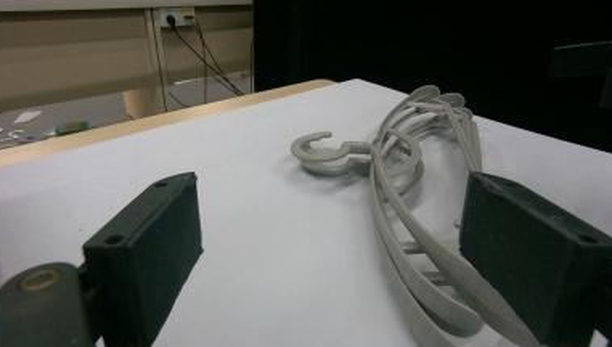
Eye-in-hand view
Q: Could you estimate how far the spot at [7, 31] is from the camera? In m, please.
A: 1.279 metres
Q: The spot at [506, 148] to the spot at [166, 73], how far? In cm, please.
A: 164.9 centimetres
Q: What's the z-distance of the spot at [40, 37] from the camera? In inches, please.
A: 53.4 inches
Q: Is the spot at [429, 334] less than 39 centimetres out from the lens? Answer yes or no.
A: Yes
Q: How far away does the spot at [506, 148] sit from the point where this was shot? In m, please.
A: 0.470 metres
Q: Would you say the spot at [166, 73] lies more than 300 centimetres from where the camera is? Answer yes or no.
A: No
